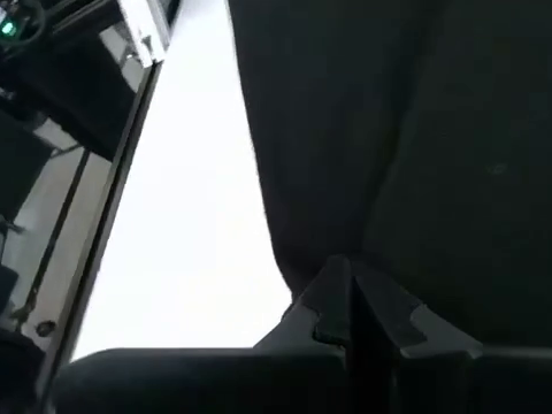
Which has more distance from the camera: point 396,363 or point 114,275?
That would be point 114,275.
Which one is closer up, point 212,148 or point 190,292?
I'd say point 190,292.
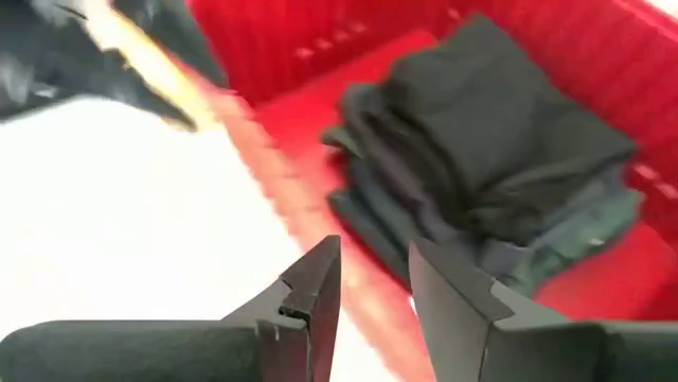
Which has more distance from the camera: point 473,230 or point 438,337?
That would be point 473,230.
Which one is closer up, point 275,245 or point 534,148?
I'd say point 534,148.
